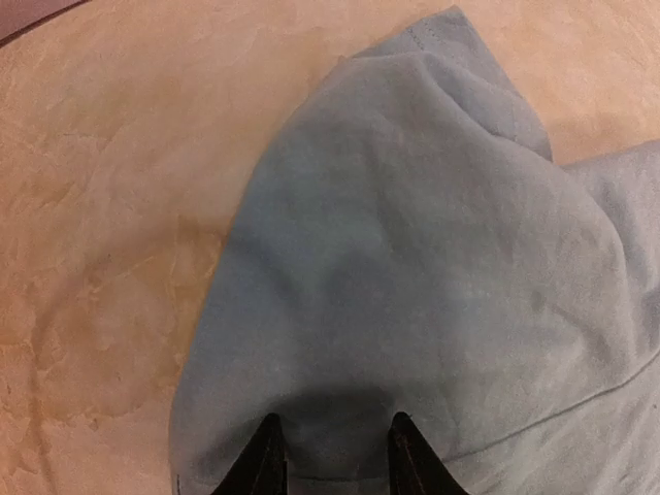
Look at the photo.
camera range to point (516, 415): 92 millimeters.
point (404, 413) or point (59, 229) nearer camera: Point (404, 413).
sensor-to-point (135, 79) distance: 129 millimeters.
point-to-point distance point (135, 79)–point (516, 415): 188 millimeters.
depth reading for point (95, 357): 110 millimeters.
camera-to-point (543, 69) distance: 111 millimeters.
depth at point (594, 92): 107 millimeters.
